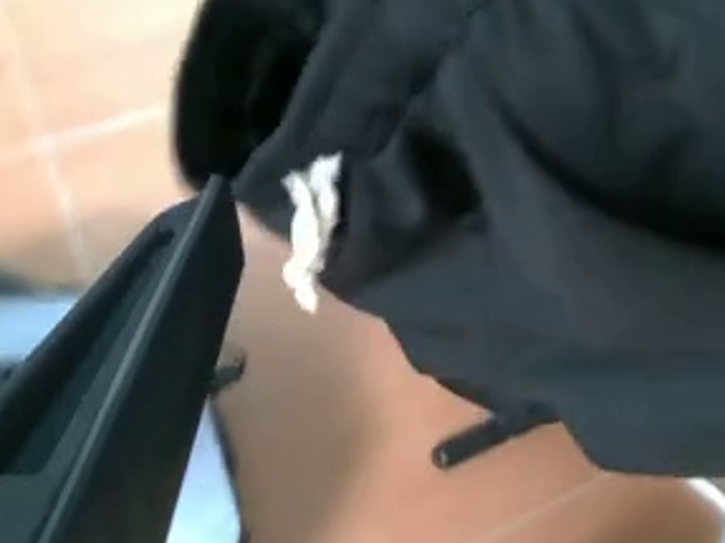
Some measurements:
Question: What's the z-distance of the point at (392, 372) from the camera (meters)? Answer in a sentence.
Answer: From where the picture was taken, the point at (392, 372) is about 1.27 m away.

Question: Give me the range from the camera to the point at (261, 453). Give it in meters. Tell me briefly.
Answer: The scene depth at the point at (261, 453) is 1.21 m.

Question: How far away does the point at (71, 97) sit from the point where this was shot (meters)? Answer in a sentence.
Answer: Looking through the camera, the point at (71, 97) is about 1.33 m away.

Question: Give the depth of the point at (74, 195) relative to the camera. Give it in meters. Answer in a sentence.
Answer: The z-distance from the camera to the point at (74, 195) is 1.29 m.

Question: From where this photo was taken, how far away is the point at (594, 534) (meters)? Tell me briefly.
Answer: The depth of the point at (594, 534) is 1.23 m.

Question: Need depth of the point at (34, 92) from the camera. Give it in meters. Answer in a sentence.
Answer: From the lens, the point at (34, 92) is about 1.33 m away.

